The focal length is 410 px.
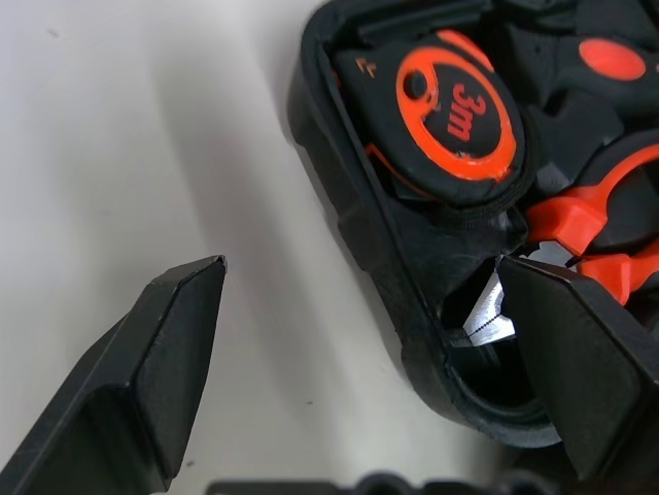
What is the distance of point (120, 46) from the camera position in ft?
0.43

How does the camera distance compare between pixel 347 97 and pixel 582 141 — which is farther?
pixel 582 141

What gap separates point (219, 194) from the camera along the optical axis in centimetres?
12.8

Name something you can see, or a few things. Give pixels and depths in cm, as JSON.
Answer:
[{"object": "tape measure", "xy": [452, 114], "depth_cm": 12.4}]

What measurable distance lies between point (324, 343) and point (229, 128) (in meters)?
0.08

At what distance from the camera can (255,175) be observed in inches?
5.24

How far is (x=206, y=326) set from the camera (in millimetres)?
87

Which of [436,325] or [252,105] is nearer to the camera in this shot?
[436,325]

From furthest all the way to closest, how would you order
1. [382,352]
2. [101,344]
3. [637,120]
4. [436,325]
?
1. [637,120]
2. [382,352]
3. [436,325]
4. [101,344]

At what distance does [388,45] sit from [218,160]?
6.4cm

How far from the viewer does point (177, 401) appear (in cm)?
7.1

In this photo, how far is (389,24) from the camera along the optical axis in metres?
0.13

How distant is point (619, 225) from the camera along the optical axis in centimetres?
14.5

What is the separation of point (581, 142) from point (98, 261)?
0.17 meters

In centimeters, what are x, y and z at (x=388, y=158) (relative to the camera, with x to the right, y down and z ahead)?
(1.7, -2.5, 11.5)

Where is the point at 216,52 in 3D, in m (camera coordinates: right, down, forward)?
(-0.039, -0.067, 0.139)

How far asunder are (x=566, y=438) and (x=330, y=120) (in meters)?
0.09

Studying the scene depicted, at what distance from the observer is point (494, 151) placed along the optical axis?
5.00 inches
